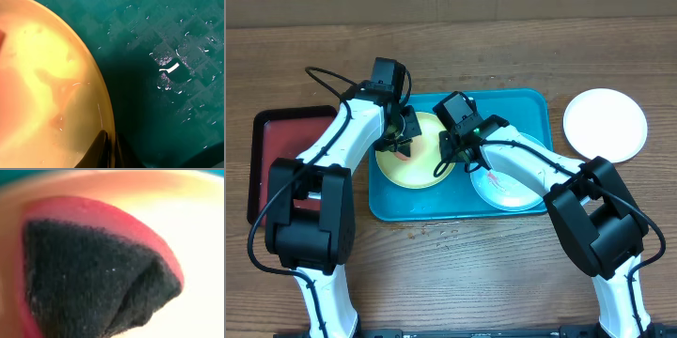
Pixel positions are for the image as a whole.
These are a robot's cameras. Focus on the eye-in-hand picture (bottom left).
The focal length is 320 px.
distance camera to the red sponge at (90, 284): 9 centimetres
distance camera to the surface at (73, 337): 9 centimetres
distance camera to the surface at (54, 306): 9 centimetres
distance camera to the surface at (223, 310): 13 centimetres
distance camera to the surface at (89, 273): 9 centimetres
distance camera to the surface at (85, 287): 9 centimetres
